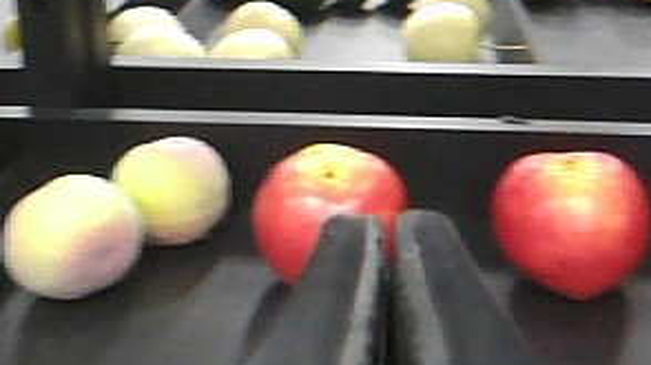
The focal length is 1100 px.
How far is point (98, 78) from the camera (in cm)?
89.3
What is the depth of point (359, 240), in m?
0.110
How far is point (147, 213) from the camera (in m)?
0.741
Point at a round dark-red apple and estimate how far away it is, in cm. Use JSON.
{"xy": [574, 215], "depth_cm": 66.9}
